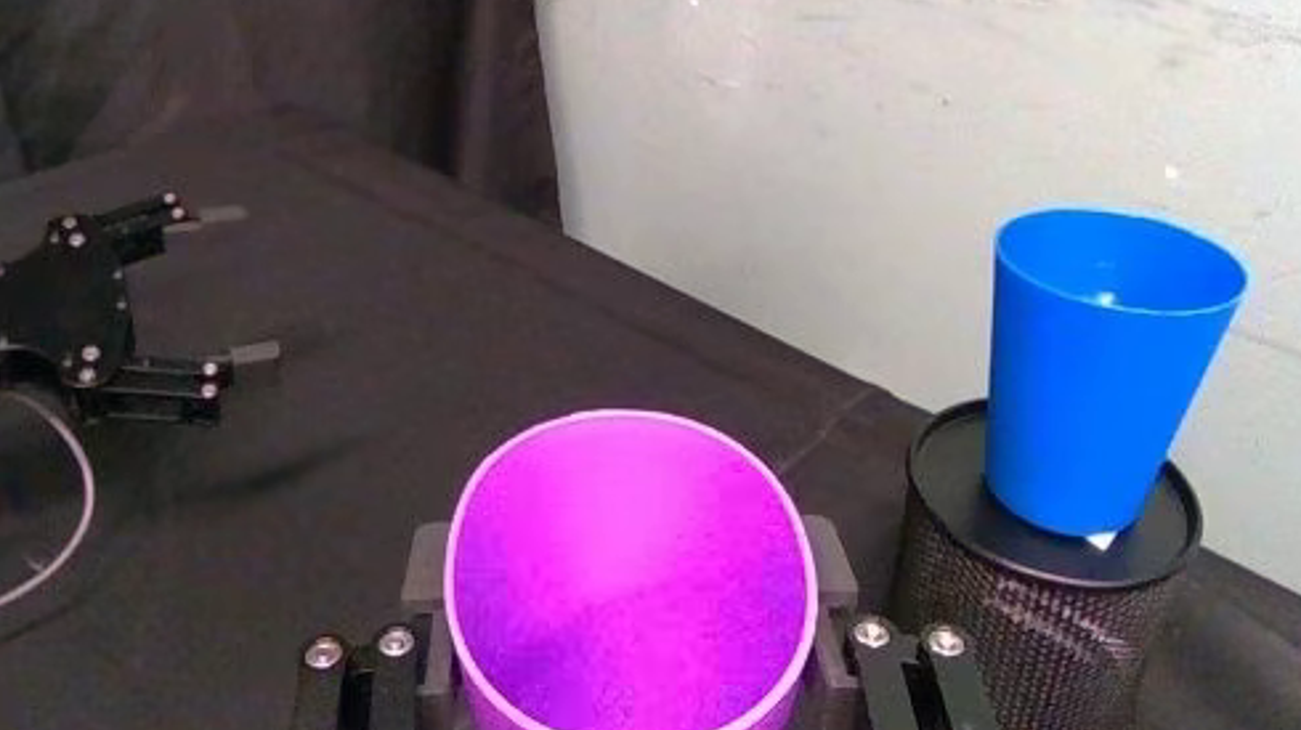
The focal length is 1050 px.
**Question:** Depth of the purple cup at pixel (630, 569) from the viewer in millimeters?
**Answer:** Estimated at 172mm.

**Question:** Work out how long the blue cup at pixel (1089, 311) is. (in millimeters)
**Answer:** Roughly 96mm at its longest.

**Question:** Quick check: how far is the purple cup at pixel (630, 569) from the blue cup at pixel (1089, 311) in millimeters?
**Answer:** It comes to 160mm.

